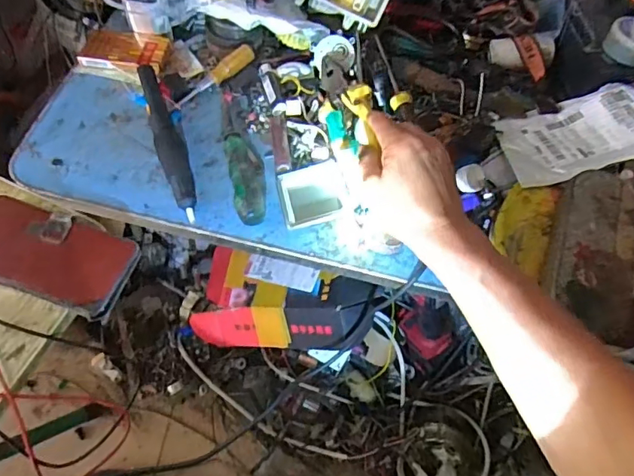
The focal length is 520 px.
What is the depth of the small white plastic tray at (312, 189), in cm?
55.8
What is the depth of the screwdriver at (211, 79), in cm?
62.4
